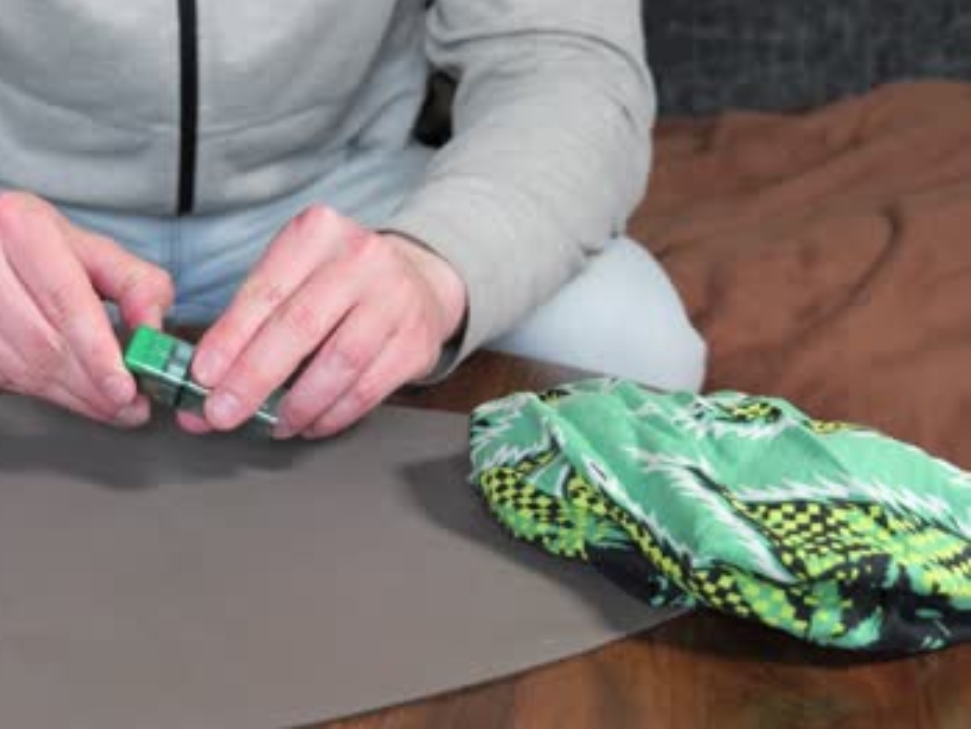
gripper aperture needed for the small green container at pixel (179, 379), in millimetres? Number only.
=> 30
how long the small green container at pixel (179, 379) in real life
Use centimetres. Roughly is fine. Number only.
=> 8
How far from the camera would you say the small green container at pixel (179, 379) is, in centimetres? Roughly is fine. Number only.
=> 118
